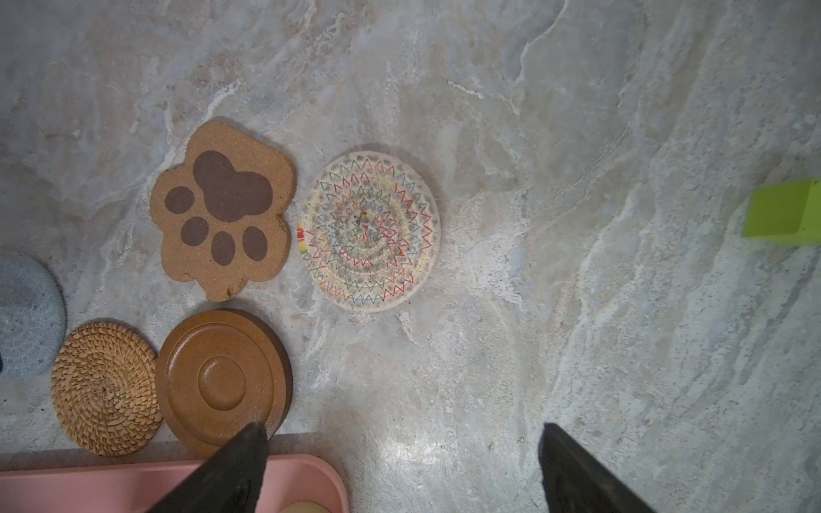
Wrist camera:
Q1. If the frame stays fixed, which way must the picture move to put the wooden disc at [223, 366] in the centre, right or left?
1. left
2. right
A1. 2.

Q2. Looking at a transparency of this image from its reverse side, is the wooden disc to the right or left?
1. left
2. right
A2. 2.

